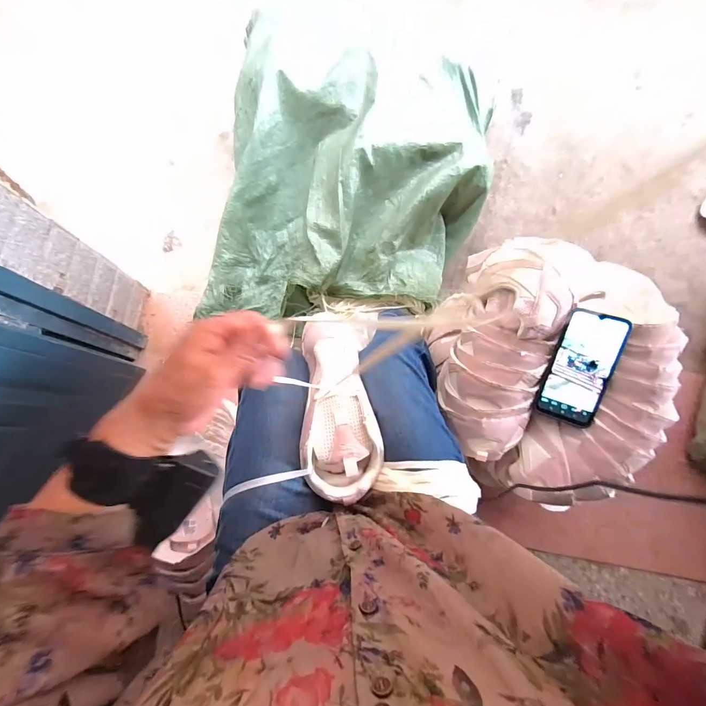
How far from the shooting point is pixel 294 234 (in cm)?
92.3

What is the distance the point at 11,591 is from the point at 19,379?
1.861ft

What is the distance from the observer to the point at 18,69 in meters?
1.335

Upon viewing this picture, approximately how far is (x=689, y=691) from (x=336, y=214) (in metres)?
0.847

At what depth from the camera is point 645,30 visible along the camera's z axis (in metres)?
1.355

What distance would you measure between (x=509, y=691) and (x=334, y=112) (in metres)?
1.017

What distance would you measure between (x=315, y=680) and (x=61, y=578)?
0.168 m

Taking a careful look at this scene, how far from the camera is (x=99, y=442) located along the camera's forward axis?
0.727 ft

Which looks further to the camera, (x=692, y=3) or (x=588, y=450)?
(x=692, y=3)

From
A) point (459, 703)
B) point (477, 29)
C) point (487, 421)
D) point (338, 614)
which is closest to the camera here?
point (459, 703)

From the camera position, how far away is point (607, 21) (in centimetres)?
137.6

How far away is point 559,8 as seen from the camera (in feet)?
4.474

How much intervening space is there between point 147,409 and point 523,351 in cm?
48.3

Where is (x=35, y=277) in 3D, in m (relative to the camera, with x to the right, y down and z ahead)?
(-0.595, -0.141, 0.624)

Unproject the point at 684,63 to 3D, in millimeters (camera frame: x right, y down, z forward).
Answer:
(1149, -1004, 1247)

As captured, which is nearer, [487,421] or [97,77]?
[487,421]

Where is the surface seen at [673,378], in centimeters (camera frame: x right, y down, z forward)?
(46.0, 3.6, 51.4)

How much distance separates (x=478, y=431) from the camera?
1.707ft

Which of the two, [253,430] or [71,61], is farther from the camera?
[71,61]

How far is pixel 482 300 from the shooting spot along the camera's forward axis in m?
0.552

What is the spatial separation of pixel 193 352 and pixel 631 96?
174.1 cm

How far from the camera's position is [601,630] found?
218 mm

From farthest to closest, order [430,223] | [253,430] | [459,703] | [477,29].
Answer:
[477,29], [430,223], [253,430], [459,703]
